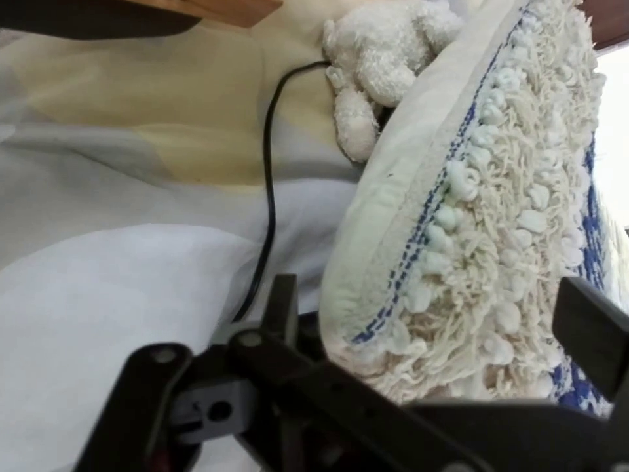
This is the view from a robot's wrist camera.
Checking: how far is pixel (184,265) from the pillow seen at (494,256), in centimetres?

15.8 cm

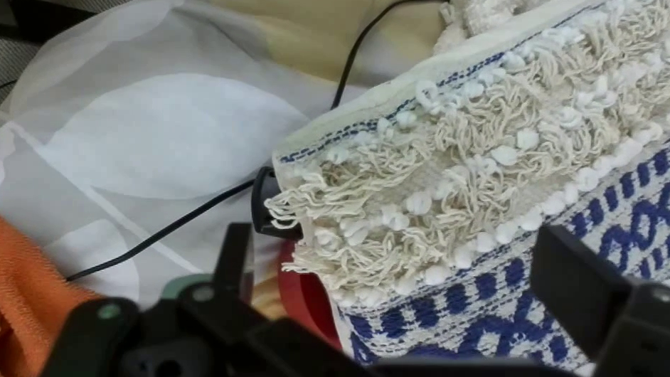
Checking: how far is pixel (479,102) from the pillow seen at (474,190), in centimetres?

5.5 cm

